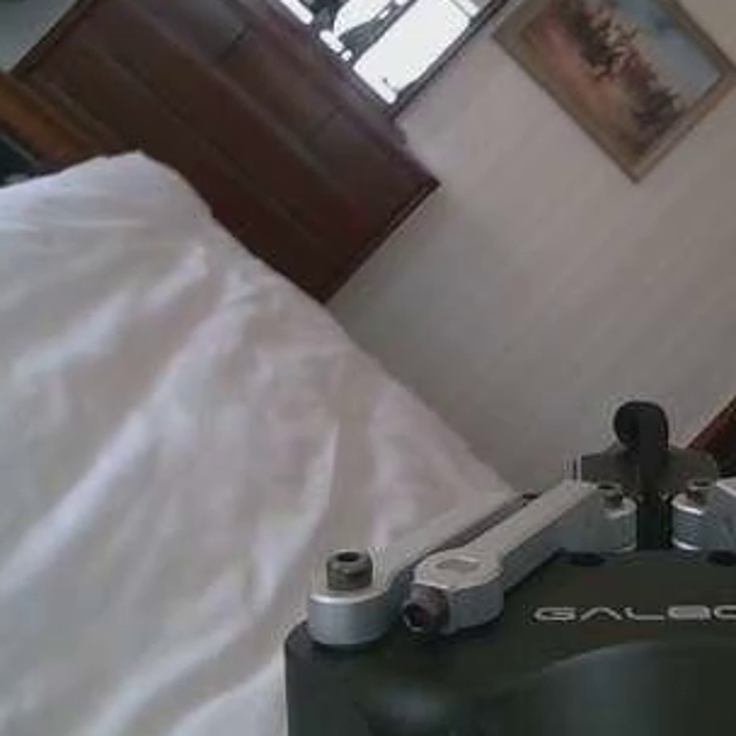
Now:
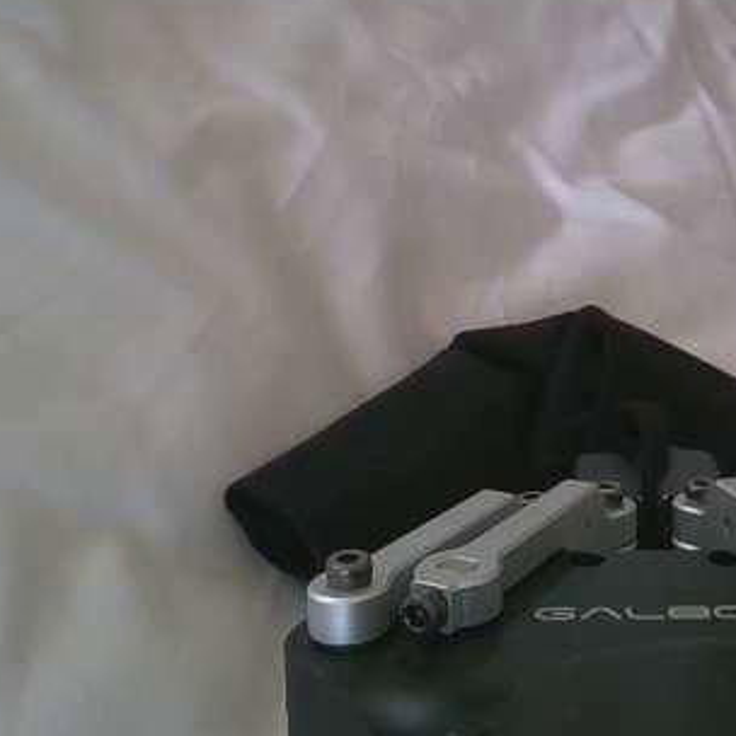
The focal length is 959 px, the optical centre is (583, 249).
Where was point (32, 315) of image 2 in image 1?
out of view
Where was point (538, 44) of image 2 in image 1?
[117, 634]
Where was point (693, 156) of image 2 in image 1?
[244, 728]
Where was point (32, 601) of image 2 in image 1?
out of view
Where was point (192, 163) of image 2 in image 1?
out of view
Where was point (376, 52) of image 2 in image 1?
out of view
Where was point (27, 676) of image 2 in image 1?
out of view
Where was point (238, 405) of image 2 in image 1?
out of view
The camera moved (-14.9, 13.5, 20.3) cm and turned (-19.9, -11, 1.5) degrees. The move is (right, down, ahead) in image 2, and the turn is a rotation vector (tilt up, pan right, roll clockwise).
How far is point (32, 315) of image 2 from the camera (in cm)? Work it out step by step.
Match in image 1: out of view, so can't triangulate
Depth by eye ≈ 16.2 cm
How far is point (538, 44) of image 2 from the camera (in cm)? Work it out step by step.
Match in image 1: (117, 634)
Lens distortion: small
Corrected for the turn = (117, 634) rotated by (19.9, 11, -1.5) degrees = (357, 277)
Disparity in y = 277 − 44 = 233 px
Pixels from centre = 277 − 249 = 28 px
Depth = (focal length × move down − pixels from centre × move ahead) ÷ disparity = (959 × 13.5 − 28 × 20.3) ÷ 233 = (12946.5 − 568.4) ÷ 233 = 12378.1 ÷ 233 = 53.1 cm
